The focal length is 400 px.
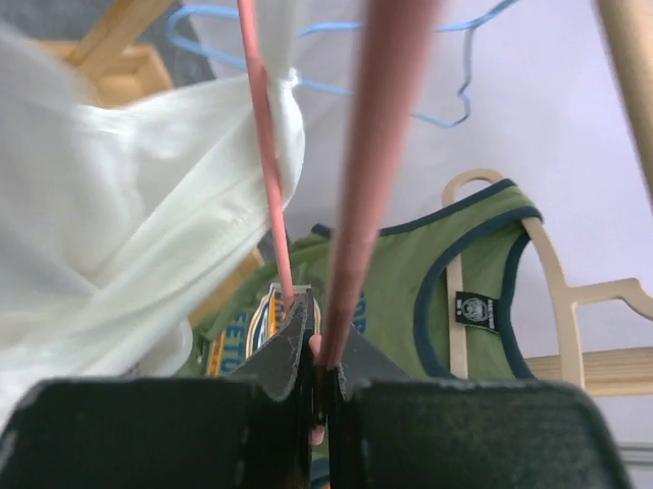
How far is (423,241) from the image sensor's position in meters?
0.487

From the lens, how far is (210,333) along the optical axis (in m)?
0.509

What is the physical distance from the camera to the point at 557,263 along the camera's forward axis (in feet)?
1.239

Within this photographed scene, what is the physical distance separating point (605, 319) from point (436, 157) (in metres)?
0.353

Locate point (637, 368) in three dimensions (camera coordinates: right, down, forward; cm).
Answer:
(27.4, 10.8, 34.6)

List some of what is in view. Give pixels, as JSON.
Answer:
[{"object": "hanger", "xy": [372, 153]}]

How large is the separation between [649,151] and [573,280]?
38.9 centimetres

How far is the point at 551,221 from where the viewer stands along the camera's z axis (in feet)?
1.976

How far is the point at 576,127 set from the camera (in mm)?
548

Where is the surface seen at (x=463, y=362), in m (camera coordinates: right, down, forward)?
(0.133, 0.112, 0.379)

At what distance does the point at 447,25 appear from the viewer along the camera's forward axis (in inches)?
22.58

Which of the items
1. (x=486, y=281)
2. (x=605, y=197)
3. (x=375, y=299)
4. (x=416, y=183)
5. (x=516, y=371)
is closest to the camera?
(x=516, y=371)

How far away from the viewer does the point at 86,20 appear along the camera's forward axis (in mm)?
570

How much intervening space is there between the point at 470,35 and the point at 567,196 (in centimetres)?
27.2

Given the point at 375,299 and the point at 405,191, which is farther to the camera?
the point at 405,191

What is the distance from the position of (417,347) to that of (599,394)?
16.3 centimetres

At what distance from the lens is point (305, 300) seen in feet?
0.428

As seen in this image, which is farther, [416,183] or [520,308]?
[416,183]
